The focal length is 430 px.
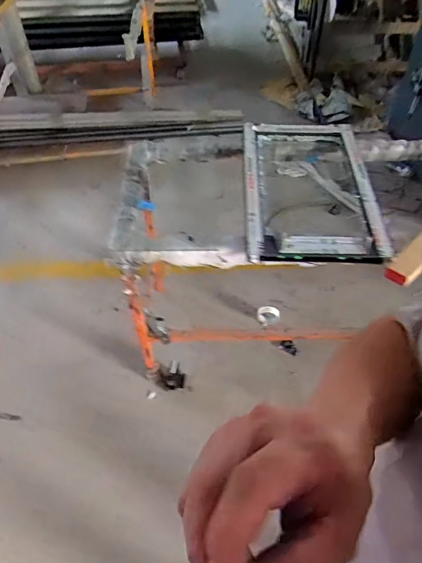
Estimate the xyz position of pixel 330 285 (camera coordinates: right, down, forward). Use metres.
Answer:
(0.531, 0.017, 1.907)

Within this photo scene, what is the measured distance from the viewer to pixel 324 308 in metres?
1.92

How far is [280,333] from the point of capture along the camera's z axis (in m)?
1.50

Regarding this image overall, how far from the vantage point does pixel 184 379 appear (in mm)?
1652

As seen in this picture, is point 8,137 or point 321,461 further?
point 8,137

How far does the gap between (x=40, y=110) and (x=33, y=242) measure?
36.67 inches

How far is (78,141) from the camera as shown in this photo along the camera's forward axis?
95.33 inches

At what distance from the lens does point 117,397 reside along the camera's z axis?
1.56 meters

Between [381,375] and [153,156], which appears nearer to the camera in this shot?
[381,375]

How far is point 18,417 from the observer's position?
1.58m

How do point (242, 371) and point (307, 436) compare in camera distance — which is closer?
point (307, 436)

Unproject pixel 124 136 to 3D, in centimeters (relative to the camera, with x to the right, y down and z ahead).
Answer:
(-48.3, -80.8, 240.7)

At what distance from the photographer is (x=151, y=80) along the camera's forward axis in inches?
103.42

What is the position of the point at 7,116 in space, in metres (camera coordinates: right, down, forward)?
(-1.178, -0.953, 2.488)

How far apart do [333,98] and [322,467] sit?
283.4 centimetres

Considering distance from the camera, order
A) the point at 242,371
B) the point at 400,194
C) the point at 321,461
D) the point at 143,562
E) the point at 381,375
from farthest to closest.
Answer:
the point at 400,194 > the point at 242,371 > the point at 143,562 > the point at 381,375 > the point at 321,461

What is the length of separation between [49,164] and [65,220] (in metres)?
0.67

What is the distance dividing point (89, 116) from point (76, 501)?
6.939 ft

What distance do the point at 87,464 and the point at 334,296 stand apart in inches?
47.29

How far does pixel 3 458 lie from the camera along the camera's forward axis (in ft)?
4.80

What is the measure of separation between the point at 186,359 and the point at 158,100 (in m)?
1.73

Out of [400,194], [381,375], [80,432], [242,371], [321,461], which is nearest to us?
[321,461]

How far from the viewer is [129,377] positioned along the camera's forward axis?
166.6cm
